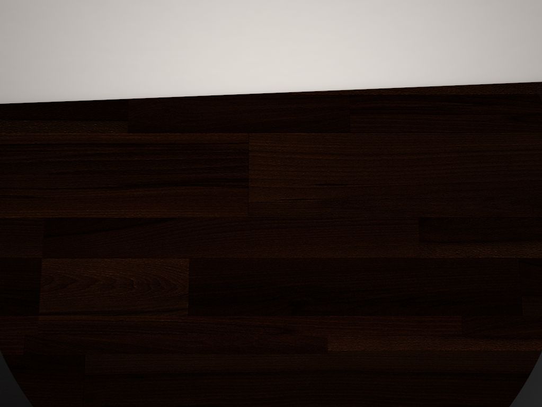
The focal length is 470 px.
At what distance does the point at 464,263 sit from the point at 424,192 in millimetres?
80

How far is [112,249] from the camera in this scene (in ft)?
1.56

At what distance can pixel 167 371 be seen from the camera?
477mm

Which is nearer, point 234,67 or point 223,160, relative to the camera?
point 234,67

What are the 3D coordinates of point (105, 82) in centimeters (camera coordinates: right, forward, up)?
(-12, 32, 8)

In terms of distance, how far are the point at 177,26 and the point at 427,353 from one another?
40 centimetres

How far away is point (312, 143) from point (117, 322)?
0.86 ft

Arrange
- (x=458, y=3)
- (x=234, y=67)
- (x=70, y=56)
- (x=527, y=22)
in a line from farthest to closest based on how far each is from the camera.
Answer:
1. (x=234, y=67)
2. (x=70, y=56)
3. (x=527, y=22)
4. (x=458, y=3)

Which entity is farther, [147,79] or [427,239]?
[427,239]

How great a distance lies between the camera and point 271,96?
48cm

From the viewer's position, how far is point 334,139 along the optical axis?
477 mm

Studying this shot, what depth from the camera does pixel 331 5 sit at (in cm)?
20

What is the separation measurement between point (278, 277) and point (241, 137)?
0.15 m

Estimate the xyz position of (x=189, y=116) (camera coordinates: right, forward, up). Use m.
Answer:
(-0.08, 0.48, 0.09)

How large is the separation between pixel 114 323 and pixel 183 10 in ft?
1.18

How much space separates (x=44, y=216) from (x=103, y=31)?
31 centimetres

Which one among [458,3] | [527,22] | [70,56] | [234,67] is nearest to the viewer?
[458,3]

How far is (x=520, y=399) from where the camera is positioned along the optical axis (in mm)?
476

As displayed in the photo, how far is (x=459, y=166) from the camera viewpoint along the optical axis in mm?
477

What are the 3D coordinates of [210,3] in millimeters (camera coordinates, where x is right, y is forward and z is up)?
(-27, 197, 88)

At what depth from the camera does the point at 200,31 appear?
9.0 inches

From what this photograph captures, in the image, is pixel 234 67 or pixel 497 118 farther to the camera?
pixel 497 118

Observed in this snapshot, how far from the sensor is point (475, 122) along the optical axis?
48 cm
